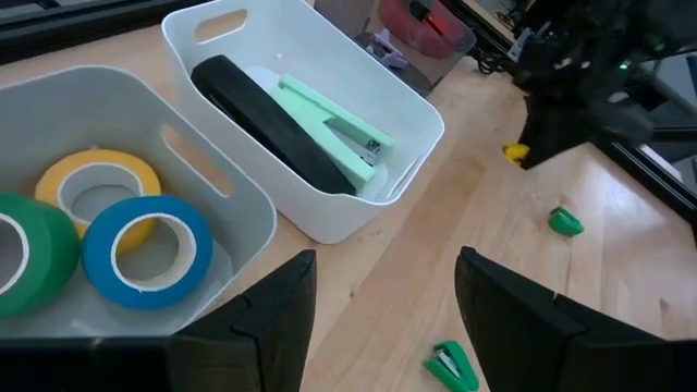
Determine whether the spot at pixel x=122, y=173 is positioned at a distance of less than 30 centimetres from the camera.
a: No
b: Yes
b
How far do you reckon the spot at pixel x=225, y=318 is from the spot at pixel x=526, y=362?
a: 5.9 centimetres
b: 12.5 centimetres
a
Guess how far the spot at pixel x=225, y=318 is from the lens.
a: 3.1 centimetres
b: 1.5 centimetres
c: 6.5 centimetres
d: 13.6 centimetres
c
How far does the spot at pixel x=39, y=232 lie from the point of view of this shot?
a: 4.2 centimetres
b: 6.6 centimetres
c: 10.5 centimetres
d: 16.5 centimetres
d
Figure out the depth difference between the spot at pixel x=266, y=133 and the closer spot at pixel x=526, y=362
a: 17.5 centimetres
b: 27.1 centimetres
a
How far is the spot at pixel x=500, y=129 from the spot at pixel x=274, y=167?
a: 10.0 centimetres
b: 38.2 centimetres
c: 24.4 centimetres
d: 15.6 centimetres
b
